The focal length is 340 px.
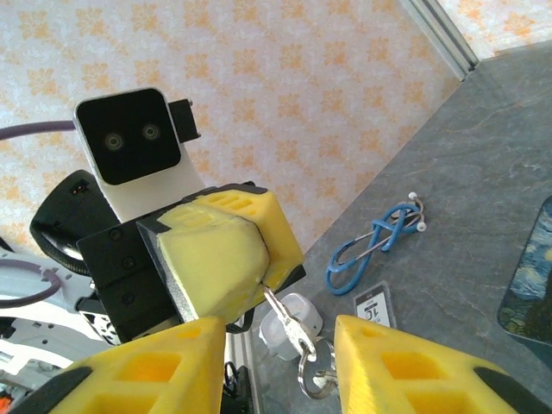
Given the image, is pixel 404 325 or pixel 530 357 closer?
pixel 530 357

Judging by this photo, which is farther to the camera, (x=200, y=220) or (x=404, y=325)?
(x=404, y=325)

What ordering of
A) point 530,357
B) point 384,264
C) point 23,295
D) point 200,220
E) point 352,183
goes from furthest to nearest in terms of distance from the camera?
1. point 352,183
2. point 384,264
3. point 23,295
4. point 530,357
5. point 200,220

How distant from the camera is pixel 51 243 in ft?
0.746

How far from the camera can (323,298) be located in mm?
553

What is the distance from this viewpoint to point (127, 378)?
6.5 cm

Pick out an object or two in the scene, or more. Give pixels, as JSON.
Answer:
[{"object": "key", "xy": [289, 326]}]

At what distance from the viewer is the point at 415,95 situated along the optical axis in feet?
2.428

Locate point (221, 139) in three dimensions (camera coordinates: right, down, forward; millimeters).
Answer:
(-119, -133, 692)

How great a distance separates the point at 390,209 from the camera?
0.573 m

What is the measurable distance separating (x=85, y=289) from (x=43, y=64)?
508mm

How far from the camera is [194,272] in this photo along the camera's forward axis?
4.47 inches

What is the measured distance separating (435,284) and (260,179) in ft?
1.398

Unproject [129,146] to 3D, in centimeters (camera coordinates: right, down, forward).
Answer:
(-7.4, -2.9, 16.5)

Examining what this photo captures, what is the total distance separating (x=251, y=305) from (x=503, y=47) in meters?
0.747

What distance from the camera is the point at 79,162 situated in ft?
2.144

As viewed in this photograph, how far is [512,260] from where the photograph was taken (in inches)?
13.65

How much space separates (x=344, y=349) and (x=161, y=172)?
0.443 feet
